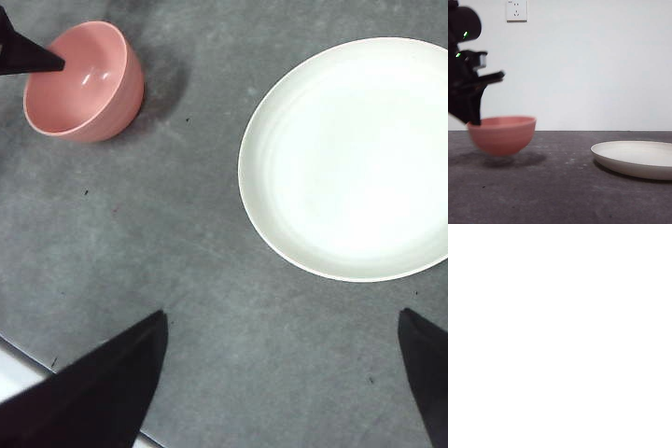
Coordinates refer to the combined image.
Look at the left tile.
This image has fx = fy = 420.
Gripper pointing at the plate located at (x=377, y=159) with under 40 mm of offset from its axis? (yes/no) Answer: no
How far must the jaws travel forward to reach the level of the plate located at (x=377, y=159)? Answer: Looks like 22.9 cm.
